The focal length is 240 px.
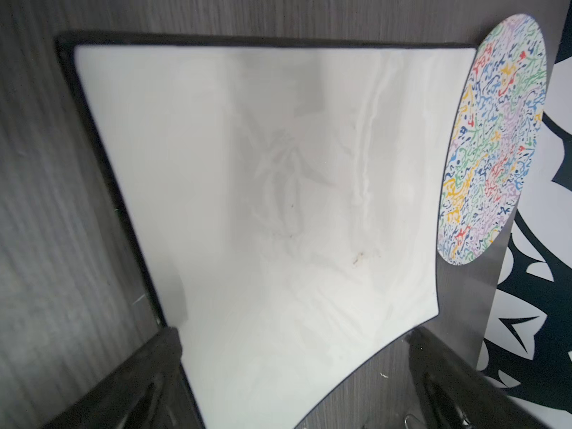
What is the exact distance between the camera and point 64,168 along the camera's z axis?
9.3 centimetres

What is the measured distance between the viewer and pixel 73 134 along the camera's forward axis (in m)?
0.09

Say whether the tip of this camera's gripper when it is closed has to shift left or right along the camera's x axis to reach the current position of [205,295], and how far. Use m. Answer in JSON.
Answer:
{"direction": "left", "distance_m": 0.042}

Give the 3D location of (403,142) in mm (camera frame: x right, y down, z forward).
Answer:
(83, -48, 165)

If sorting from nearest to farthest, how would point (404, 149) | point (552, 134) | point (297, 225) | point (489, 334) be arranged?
point (297, 225)
point (404, 149)
point (552, 134)
point (489, 334)

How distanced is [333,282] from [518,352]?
0.59 metres

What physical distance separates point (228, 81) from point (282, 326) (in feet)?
0.43

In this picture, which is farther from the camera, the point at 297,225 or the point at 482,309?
the point at 482,309

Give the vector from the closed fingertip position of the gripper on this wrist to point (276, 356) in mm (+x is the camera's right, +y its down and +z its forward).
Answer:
(-7, 36, 59)

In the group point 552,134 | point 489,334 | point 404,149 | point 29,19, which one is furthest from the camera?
point 489,334

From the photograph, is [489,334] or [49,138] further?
[489,334]

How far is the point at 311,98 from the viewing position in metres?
0.13

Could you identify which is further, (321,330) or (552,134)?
(552,134)

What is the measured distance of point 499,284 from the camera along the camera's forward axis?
48.6 centimetres

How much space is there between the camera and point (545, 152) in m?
0.38

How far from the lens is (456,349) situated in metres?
0.42

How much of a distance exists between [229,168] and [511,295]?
24.40 inches

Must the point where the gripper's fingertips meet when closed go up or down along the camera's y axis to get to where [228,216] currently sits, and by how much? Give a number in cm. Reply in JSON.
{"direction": "up", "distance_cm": 4.7}

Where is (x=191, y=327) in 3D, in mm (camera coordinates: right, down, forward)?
(-47, 52, 123)

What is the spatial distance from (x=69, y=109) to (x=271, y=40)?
0.09 m

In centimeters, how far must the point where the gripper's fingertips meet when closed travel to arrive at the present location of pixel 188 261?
5.8

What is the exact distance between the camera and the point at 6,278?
0.308 feet

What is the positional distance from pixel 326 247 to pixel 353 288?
0.143 feet

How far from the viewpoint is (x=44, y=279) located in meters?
0.10

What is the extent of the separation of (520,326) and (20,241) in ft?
2.34

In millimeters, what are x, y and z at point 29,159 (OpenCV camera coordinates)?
(-93, -19, 88)

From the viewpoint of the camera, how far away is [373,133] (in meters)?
0.15
